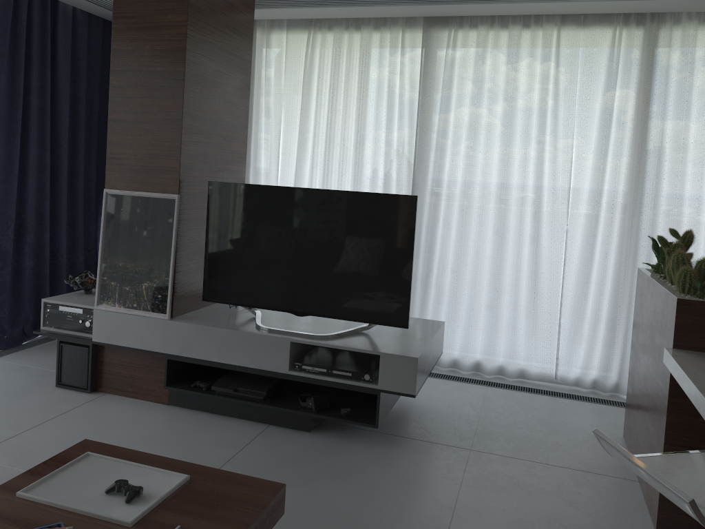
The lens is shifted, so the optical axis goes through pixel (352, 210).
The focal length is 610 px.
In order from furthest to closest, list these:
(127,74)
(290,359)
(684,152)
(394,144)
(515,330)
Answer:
(394,144), (515,330), (684,152), (127,74), (290,359)

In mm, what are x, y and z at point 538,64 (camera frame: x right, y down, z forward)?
(1298, -1019, 4253)

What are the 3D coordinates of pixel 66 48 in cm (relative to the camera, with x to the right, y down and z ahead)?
(-221, -125, 469)

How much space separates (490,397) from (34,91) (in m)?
3.86

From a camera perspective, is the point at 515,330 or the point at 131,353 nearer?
the point at 131,353

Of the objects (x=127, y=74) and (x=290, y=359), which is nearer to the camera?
(x=290, y=359)

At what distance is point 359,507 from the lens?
8.25 ft

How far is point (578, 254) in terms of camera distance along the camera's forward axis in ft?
13.8

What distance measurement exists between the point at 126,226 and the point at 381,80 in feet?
7.05

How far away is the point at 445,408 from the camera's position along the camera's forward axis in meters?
3.70

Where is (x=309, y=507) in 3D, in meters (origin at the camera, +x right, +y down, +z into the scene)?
(-0.18, 1.22, 2.50)

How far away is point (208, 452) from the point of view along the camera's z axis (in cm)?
293

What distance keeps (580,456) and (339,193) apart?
1854mm

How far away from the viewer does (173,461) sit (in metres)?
2.10

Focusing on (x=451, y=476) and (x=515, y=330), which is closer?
(x=451, y=476)

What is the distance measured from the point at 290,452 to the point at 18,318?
2.69 m

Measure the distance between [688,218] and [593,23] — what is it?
4.75 ft

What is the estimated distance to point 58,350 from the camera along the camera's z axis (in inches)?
142

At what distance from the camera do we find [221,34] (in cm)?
372

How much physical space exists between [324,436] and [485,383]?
1527 mm

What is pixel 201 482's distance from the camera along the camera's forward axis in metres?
1.97

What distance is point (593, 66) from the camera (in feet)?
13.5

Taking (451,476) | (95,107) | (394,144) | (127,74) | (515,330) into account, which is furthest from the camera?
(95,107)
